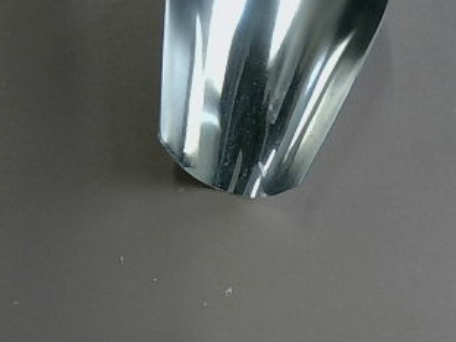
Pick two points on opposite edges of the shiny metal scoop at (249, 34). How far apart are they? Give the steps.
Physical span ≈ 9.3 cm
Opposite edges: (164, 29), (370, 42)
Span in the image = √((370 − 164)² + (42 − 29)²) = 206 px
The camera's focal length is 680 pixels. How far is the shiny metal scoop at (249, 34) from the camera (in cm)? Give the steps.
Distance = focal length × physical span / span in the image = 680 × 9.3 / 206 = 30.7 cm
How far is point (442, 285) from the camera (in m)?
0.33
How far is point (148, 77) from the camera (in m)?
0.33
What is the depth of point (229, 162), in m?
0.32
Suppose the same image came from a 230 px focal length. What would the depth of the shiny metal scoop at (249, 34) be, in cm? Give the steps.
Distance = focal length × physical span / span in the image = 230 × 9.3 / 206 = 10.4 cm
